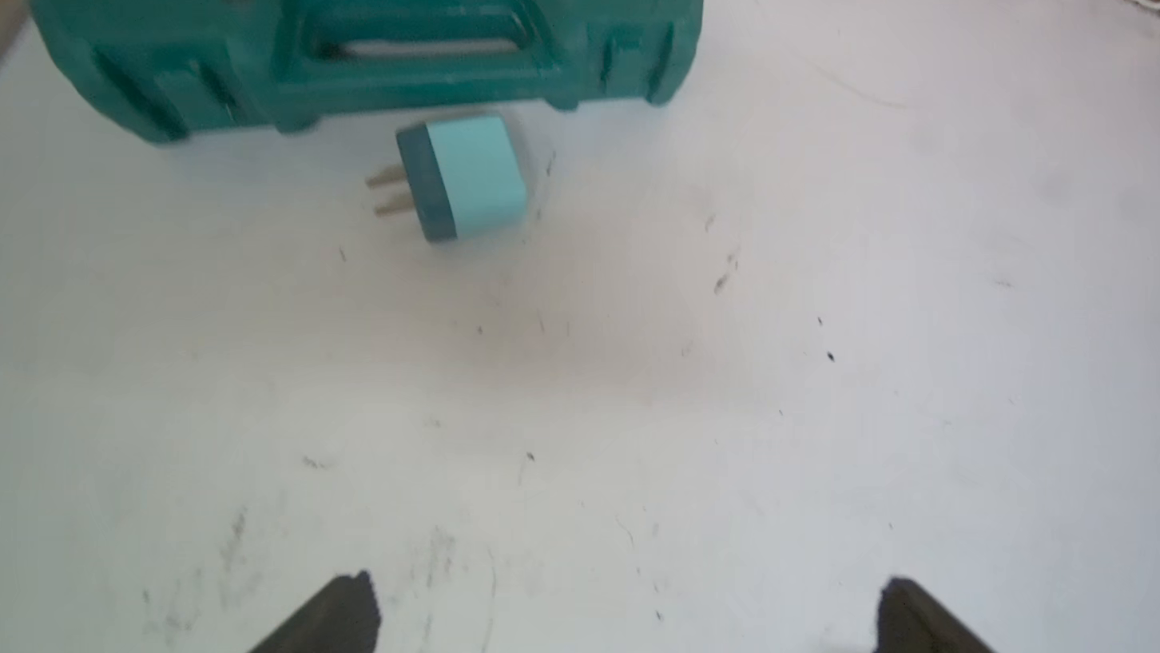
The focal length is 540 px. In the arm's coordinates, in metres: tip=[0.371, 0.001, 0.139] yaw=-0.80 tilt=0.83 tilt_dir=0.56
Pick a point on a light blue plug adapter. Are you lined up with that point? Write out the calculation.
Light blue plug adapter: at (465, 177)
Spot straight below the gripper: (556, 550)
Error right in the image ~ -0.044 m
Error up in the image ~ 0.132 m
Image right, in the arm's axes = (cos(yaw), sin(yaw)) = (cos(-0.80), sin(-0.80)) = (0.697, -0.717)
Image up, in the arm's axes = (-sin(yaw), cos(yaw)) = (0.717, 0.697)
Move = error right * image right + error up * image up = -0.044 * (0.697, -0.717) + 0.132 * (0.717, 0.697) = (0.064, 0.124) m
Target = tip + move = (0.371, 0.001) + (0.064, 0.124) = (0.435, 0.125) m
Distance to move = sqrt(0.064**2 + 0.124**2) = 0.140 m
Lined up (within 0.02 m)? 0.140 >= 0.02, so no
